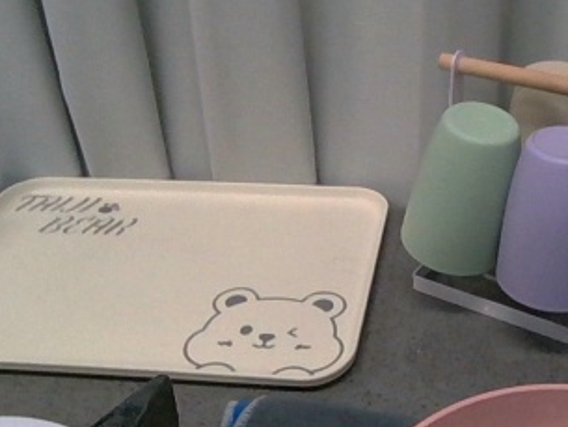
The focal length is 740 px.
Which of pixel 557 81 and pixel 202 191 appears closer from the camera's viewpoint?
pixel 557 81

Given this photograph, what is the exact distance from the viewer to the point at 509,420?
35.1 cm

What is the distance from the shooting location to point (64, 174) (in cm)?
79.5

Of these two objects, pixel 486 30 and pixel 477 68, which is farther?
pixel 486 30

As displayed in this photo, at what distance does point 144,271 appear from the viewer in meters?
0.65

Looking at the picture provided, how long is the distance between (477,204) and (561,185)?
6.7 cm

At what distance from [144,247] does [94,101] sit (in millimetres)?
147

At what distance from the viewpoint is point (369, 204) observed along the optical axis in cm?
71.2

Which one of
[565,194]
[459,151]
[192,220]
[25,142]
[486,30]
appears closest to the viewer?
[565,194]

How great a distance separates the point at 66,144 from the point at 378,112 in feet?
1.04

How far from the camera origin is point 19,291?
25.39 inches

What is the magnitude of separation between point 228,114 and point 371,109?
0.13 m

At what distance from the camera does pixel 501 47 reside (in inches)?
25.33

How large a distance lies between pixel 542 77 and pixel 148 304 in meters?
0.35

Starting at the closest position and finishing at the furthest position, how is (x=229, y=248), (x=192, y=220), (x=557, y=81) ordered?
(x=557, y=81) → (x=229, y=248) → (x=192, y=220)

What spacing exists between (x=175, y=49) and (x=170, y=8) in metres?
0.04

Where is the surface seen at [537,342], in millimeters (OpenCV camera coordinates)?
(186, 95, 524)

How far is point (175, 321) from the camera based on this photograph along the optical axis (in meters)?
0.59

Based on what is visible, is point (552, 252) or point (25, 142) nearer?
point (552, 252)

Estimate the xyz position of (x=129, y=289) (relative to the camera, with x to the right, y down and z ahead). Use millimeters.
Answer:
(-123, 63, 631)

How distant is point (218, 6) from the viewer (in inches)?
25.16

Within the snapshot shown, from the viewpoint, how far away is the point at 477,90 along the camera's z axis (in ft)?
1.94

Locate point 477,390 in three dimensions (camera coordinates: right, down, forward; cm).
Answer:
(13.2, 12.1, 49.0)
